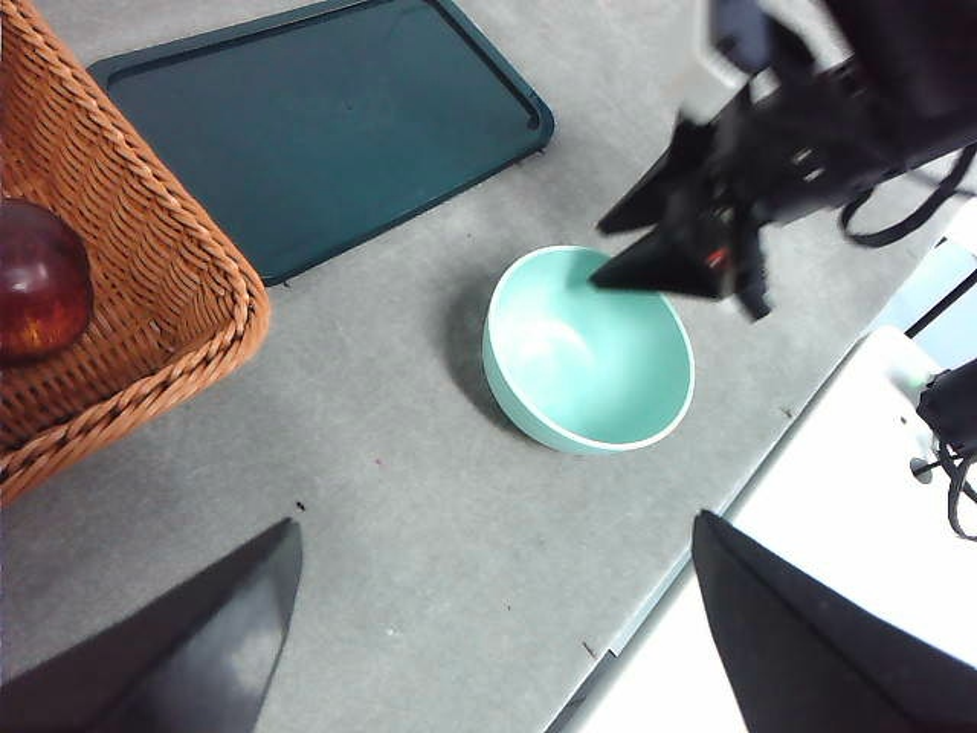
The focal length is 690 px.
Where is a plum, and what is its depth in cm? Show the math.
Location: (40, 278)
Edge pixels: (46, 209), (46, 355)
Apparent size = 355 - 209 = 146 px
Real size ≈ 5.9 cm
Depth = focal length * real size / apparent size = 690 * 5.9 / 146 = 27.9 cm
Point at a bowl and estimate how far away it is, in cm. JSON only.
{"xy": [588, 351], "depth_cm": 43.0}
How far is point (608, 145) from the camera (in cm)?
52.3
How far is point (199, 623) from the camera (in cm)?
8.8
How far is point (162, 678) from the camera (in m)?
0.08
